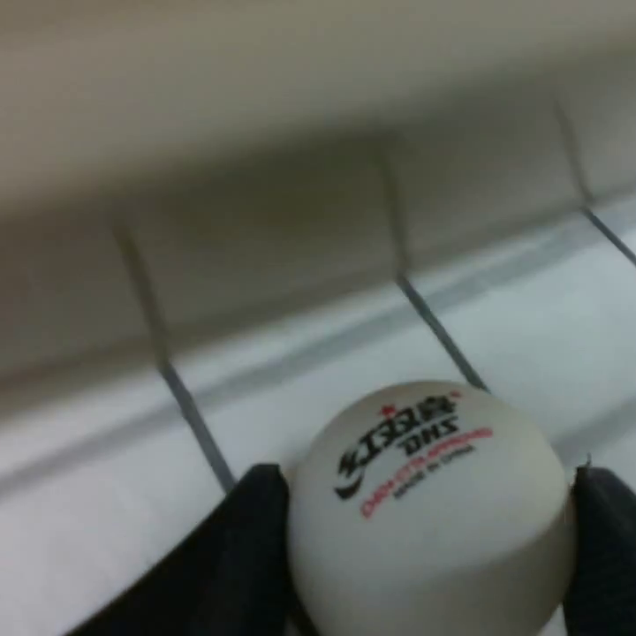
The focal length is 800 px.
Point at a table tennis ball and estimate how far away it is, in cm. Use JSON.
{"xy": [430, 518], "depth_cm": 9.1}
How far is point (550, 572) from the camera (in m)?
0.097
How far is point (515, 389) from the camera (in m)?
0.146
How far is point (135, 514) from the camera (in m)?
0.126
